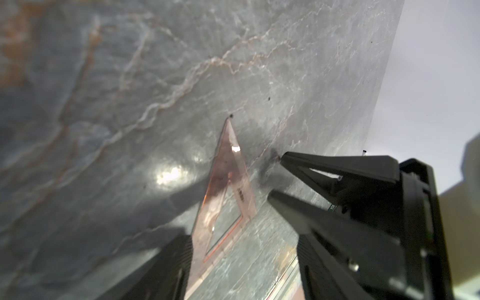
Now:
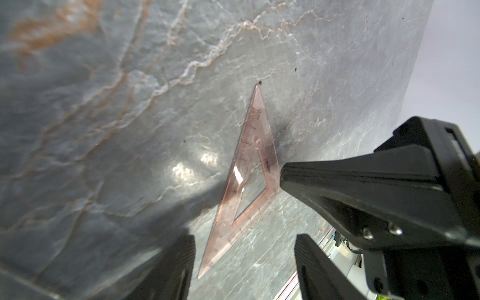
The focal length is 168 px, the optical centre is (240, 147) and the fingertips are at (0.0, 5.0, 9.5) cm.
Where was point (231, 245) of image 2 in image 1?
[202, 280]
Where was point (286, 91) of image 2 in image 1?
[259, 120]
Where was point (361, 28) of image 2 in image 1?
[334, 53]
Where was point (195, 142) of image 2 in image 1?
[157, 186]
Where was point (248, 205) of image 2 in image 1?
[221, 236]
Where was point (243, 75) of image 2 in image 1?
[212, 111]
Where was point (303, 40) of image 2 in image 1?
[277, 70]
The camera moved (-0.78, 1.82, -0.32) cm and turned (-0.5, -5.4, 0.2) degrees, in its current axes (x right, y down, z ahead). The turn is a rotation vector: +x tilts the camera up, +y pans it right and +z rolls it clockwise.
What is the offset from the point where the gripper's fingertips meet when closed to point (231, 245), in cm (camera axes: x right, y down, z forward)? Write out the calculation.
In image 1: (202, 280)
Lens distortion: small, but non-square pixels can throw off triangulation
Estimated depth ≈ 12.2 cm
Right of the camera ≈ -0.7 cm
Down from the camera ≈ 6.6 cm
Offset = (right, down, depth) - fingertips = (-0.7, 6.6, 12.2) - (0.0, 5.0, 9.5) = (-0.7, 1.6, 2.7) cm
Is that point where the fingertips would close? no
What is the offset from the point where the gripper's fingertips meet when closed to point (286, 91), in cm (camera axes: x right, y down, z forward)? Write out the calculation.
In image 1: (259, 120)
Lens distortion: small
Without the rotation = (259, 120) rotated by (0.5, 5.4, -0.2) degrees = (275, 118)
Disparity in y = 118 - 91 = 27 px
Pixels from centre = 118 - 147 = -29 px
Depth = (focal length * move down - pixels from centre * move ahead) / disparity = (168 * 1.82 - (-29) * (-0.32)) / 27 = (305.76 - 9.28) / 27 = 296.48 / 27 = 11.0 cm
Right of the camera ≈ 3.0 cm
Down from the camera ≈ -3.5 cm
Offset = (right, down, depth) - fingertips = (3.0, -3.5, 11.0) - (0.0, 5.0, 9.5) = (3.0, -8.5, 1.5) cm
Is that point where the fingertips would close? no
